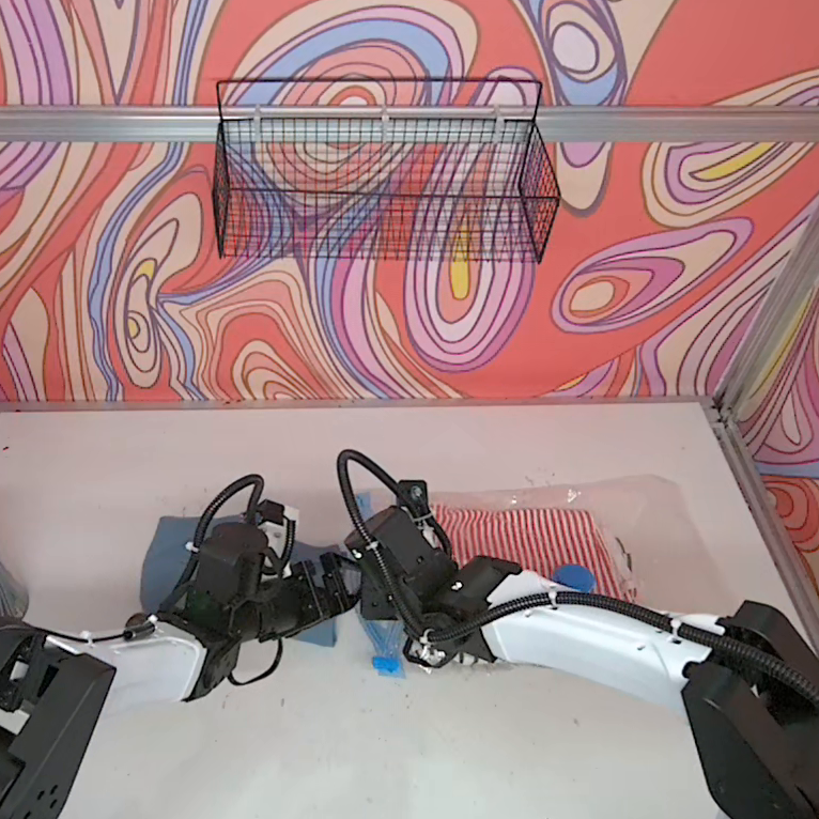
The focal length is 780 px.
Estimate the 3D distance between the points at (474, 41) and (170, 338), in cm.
56.9
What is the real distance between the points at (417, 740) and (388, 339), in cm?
58.7
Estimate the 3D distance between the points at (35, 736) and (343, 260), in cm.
79.1
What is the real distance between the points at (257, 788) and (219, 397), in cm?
62.5
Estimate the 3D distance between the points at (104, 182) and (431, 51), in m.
0.424
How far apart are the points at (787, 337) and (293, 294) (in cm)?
71.2
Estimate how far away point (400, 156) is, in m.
0.979
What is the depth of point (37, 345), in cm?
117.3
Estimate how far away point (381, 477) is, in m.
0.780
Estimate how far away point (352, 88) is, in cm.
90.8
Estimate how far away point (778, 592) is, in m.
1.023
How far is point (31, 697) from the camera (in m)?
0.532
